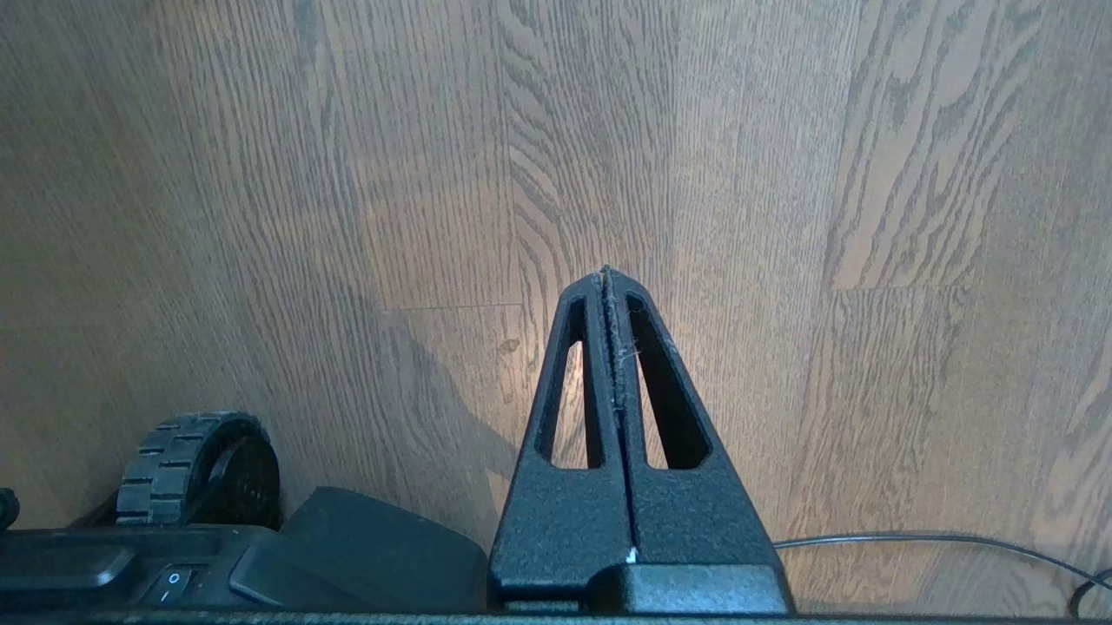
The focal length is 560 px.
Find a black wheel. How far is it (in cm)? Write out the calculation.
Pixel: (202, 470)
Opposite edges: (127, 468), (277, 468)
Apparent size = 277 − 127 = 150 px
True size ≈ 12.2 cm
Depth = focal length × true size / apparent size = 560 × 12.2 / 150 = 45.5 cm
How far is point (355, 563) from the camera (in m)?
0.453
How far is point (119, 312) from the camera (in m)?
0.493
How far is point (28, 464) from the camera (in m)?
0.567
